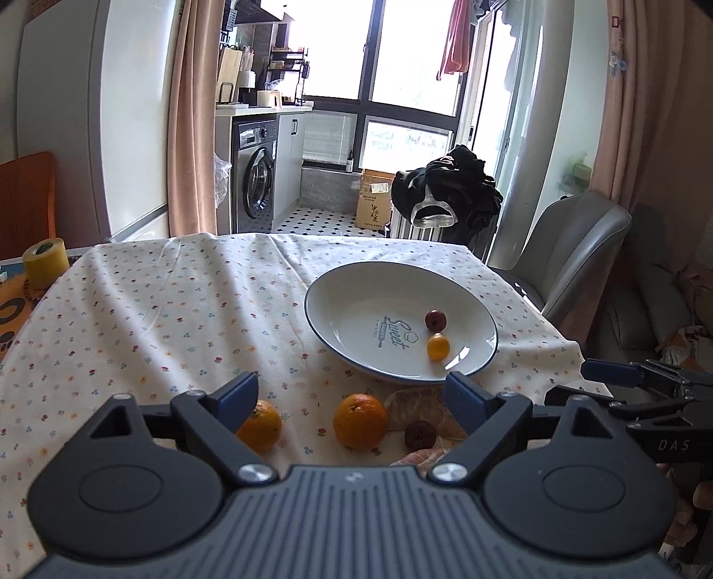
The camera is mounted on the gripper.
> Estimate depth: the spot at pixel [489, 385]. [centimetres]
Approximately 32.3 centimetres
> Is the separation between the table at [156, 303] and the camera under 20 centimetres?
No
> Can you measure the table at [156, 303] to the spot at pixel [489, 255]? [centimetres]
Approximately 140.5 centimetres
